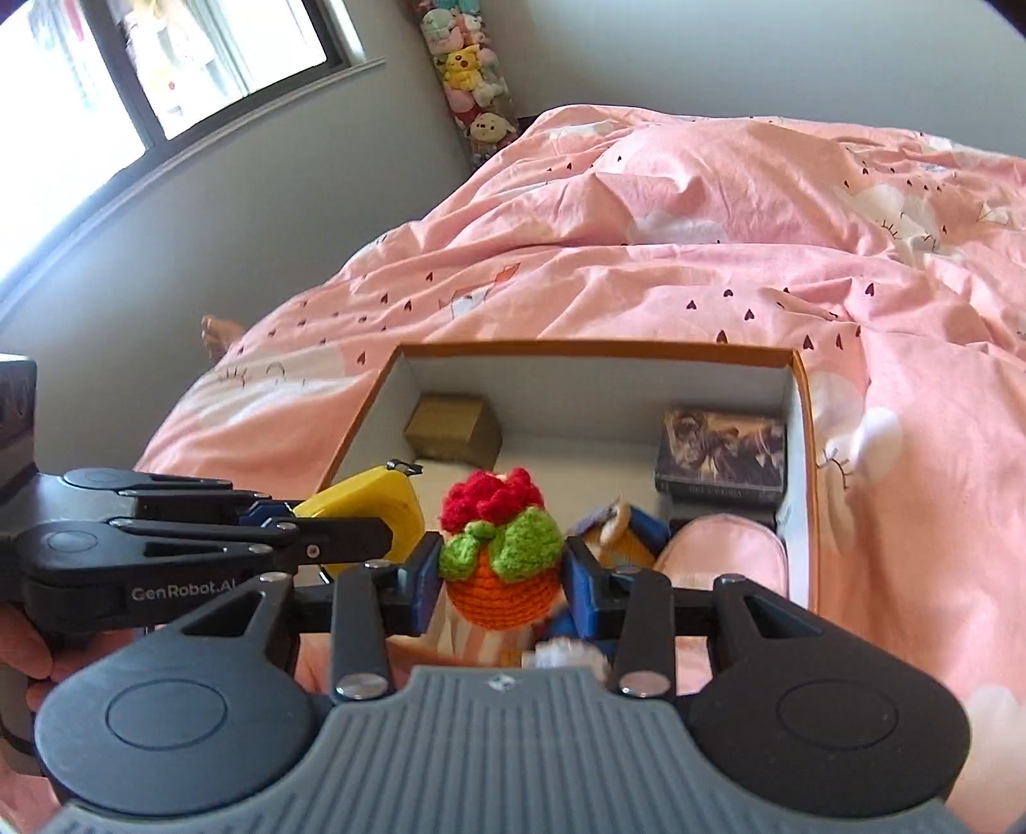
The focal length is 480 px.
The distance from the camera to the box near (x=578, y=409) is 14.6 in.
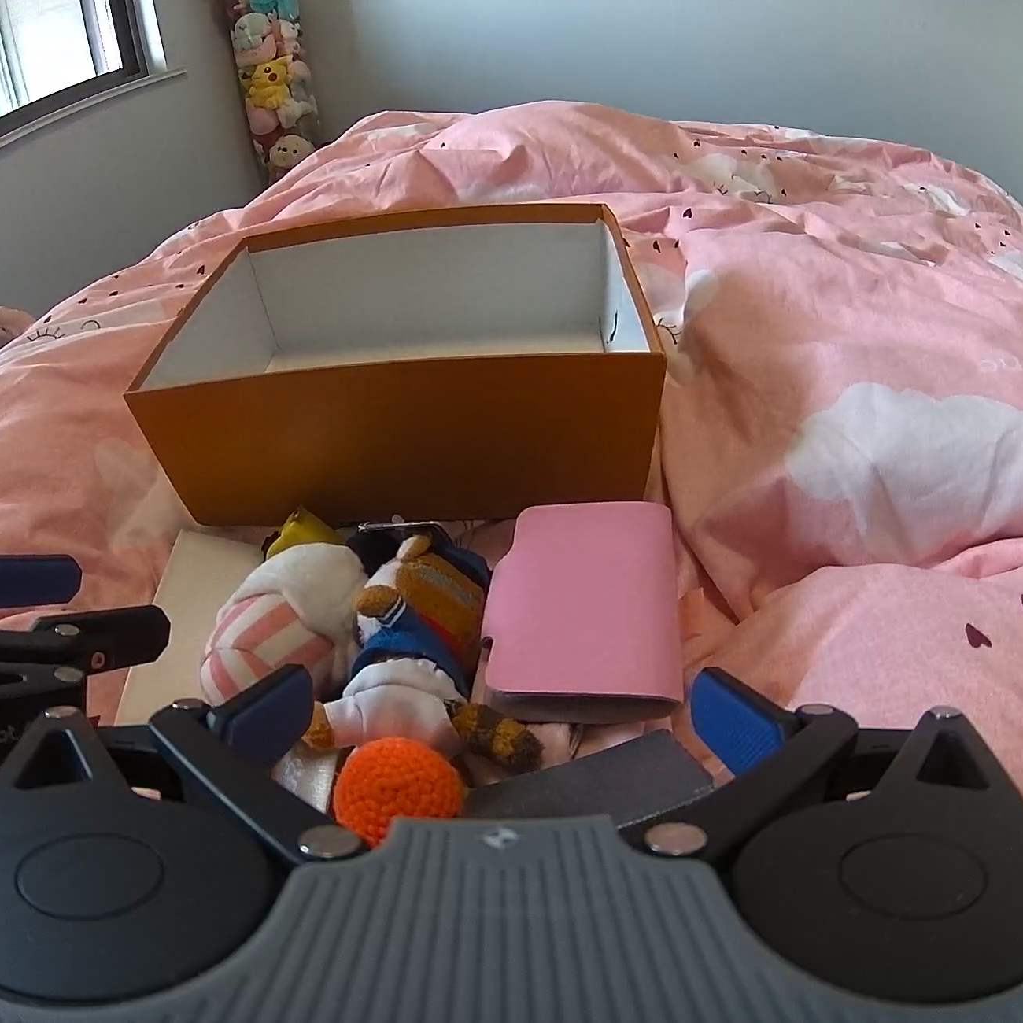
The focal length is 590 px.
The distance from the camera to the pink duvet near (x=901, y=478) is 9.4 in.
